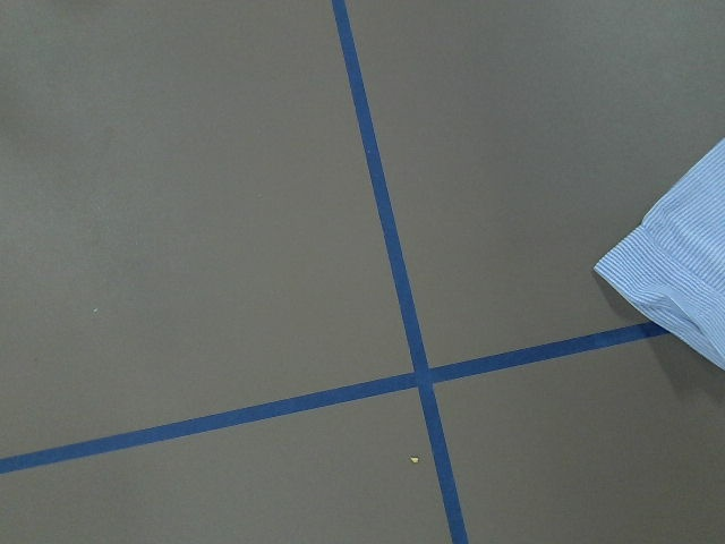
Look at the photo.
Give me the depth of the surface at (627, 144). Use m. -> Somewhere near 0.363 m.
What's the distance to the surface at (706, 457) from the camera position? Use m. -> 0.330 m from the camera.
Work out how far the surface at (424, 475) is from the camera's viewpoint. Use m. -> Its depth is about 0.336 m.
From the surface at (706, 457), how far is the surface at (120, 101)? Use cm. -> That's roughly 46.5 cm.
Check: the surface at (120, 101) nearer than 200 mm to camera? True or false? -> false
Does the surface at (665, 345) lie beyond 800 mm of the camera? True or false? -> false
